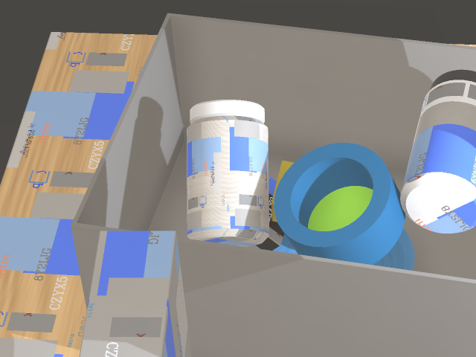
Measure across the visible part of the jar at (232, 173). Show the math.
Physical size: about 7.4 cm
Opposite edges: (187, 173), (268, 173)
Size in the image = 268 - 187 = 81 px
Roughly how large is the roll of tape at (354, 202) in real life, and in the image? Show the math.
Physical size: about 11.3 cm
Opposite edges: (276, 191), (402, 210)
Size in the image = sqrt((402 - 276)^2 + (210 - 191)^2) = 127 px
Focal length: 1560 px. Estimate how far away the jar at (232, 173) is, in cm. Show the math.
Distance = focal length * physical size / size in the image = 1560 * 7.4 / 81 = 142.5 cm
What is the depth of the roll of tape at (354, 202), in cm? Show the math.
Distance = focal length * physical size / size in the image = 1560 * 11.3 / 127 = 138.8 cm
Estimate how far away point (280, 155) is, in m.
1.63
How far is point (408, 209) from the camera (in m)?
1.37
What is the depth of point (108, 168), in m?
1.41
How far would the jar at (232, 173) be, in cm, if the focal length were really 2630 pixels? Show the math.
Distance = focal length * physical size / size in the image = 2630 * 7.4 / 81 = 240.3 cm
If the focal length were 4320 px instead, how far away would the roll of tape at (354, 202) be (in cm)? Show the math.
Distance = focal length * physical size / size in the image = 4320 * 11.3 / 127 = 384.4 cm
